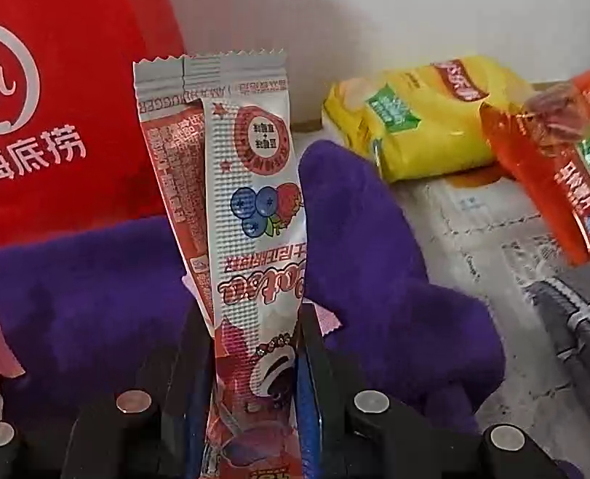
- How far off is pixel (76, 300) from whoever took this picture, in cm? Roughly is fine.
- 27 centimetres.
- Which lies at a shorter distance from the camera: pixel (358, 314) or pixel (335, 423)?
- Pixel (335, 423).
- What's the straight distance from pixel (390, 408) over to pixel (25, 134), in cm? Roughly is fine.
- 28 centimetres.
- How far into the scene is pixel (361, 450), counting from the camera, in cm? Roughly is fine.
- 7 centimetres.
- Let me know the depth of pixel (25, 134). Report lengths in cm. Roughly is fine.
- 25 centimetres.
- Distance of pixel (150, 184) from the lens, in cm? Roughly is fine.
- 30 centimetres.
